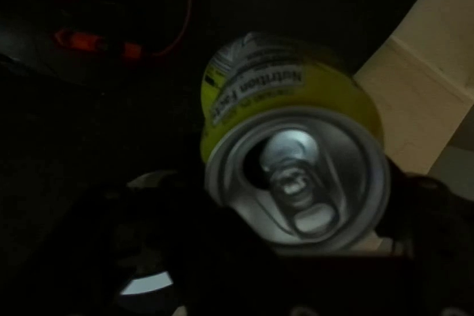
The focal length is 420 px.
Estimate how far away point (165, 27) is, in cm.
32.2
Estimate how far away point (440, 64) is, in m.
0.346
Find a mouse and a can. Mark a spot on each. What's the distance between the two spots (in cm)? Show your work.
Mouse: pixel (62, 42), depth ≈ 28.5 cm
Can: pixel (344, 148), depth ≈ 12.7 cm
Difference across the image ≈ 14.8 cm
Depth difference = 28.5 - 12.7 = 15.8 cm
Total distance = √(difference across the image² + depth difference²) = √(14.8² + 15.8²) = 21.6 cm
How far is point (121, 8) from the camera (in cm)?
30.7
